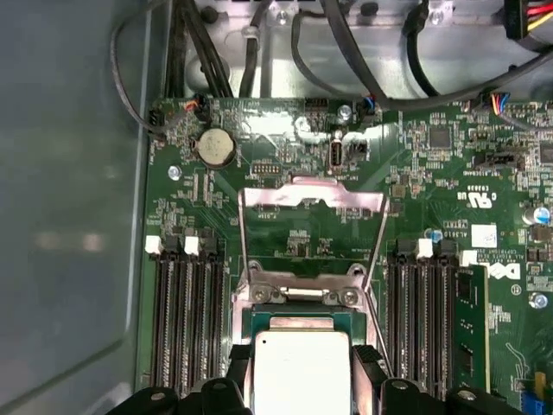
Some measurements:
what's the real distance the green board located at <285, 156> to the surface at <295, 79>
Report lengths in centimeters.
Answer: 5.4 cm.
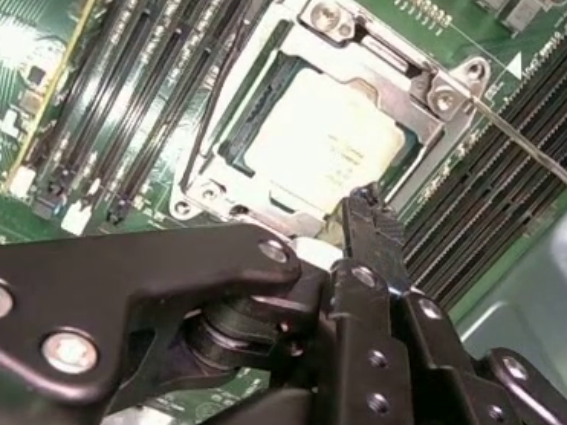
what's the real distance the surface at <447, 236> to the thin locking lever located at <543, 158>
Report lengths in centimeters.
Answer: 4.3 cm.
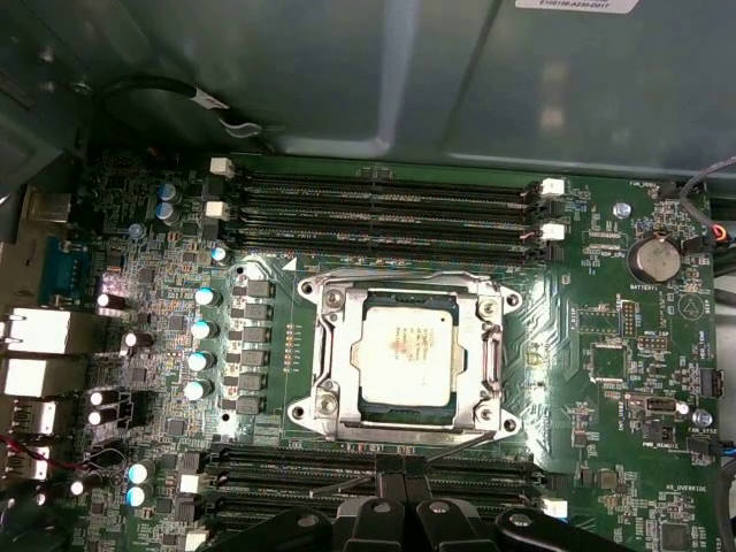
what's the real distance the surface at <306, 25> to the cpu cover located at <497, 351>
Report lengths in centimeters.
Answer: 14.7 cm.
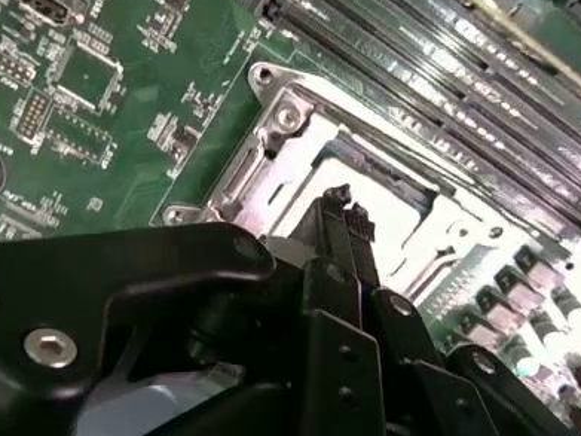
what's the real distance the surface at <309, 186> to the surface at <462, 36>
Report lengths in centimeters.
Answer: 6.3 cm.
